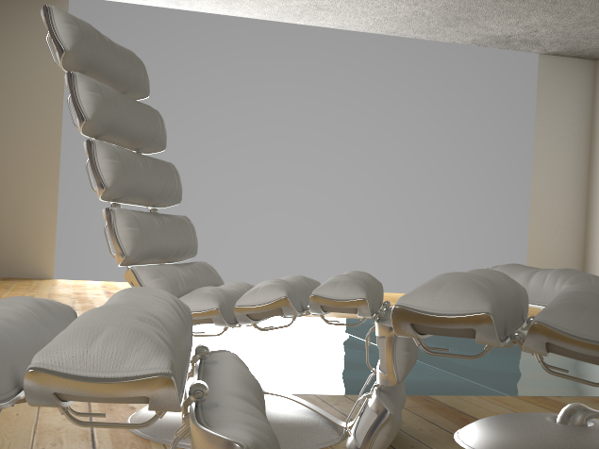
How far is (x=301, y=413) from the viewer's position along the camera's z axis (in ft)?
6.59

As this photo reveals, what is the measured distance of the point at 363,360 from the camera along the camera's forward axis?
333cm

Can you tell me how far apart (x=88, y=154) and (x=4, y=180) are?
18.3ft

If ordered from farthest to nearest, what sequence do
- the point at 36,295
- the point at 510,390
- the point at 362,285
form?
the point at 36,295 → the point at 510,390 → the point at 362,285

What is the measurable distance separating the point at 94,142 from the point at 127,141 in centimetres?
30

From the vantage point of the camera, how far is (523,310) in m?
1.40

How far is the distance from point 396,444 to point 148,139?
1.02 m

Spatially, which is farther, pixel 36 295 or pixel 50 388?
pixel 36 295

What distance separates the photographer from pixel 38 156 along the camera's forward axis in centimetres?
713

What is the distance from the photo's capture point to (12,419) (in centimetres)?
198

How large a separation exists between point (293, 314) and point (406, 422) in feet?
1.95

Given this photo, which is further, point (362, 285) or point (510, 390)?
point (510, 390)

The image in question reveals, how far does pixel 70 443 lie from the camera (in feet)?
5.88

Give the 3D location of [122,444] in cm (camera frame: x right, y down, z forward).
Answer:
(-39, 48, 181)

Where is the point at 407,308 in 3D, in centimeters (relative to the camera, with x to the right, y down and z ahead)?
(13, 10, 103)

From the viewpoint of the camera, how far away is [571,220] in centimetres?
855

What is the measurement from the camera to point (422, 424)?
2214mm

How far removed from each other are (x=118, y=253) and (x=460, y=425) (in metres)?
1.02

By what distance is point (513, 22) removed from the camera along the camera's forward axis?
289 inches

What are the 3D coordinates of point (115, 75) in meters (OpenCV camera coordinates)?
(-0.47, -0.38, 2.15)

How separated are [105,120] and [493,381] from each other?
1761 millimetres

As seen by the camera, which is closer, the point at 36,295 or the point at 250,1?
the point at 36,295

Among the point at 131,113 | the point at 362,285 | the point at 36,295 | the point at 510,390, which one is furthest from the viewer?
the point at 36,295
